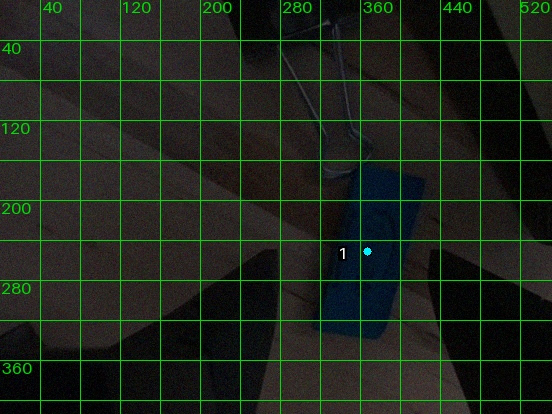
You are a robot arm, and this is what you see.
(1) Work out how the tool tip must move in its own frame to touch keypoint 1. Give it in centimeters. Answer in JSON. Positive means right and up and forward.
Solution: {"right_cm": 0.1, "up_cm": 0.6, "forward_cm": -0.3}
